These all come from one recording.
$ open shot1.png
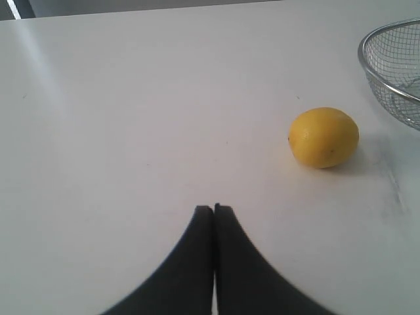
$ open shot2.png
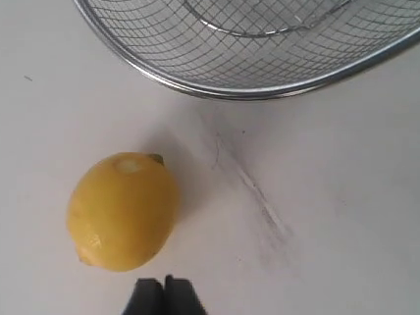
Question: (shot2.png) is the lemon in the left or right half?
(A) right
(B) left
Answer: (B)

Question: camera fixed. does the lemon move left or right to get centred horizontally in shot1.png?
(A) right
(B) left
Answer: (B)

